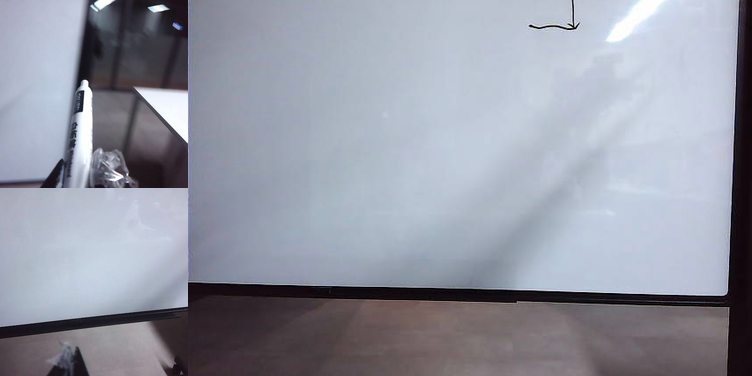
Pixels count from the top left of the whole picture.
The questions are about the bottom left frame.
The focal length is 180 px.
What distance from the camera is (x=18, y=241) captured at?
13.79 inches

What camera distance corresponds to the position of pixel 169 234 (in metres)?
0.412

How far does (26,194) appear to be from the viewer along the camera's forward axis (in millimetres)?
310

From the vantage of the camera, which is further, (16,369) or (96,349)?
(96,349)

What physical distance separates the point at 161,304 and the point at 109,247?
0.777 ft

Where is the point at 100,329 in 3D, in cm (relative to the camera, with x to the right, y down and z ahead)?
(5.0, 39.1, 147.3)

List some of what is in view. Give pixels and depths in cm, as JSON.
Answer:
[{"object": "whiteboard", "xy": [58, 258], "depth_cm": 38.5}]

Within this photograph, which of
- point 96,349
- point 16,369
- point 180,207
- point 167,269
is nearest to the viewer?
point 180,207

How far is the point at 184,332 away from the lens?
1449 millimetres

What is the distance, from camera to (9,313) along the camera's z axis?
1.400 ft

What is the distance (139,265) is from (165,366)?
1007 mm

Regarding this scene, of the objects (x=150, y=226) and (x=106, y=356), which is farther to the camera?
(x=106, y=356)

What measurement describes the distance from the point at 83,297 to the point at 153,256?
198mm

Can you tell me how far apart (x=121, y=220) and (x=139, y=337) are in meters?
1.208

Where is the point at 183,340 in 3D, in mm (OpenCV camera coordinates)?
(676, 446, 1370)

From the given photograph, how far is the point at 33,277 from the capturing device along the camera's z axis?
1.297 ft

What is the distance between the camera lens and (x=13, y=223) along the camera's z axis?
331mm

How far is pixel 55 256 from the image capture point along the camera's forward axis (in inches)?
14.98
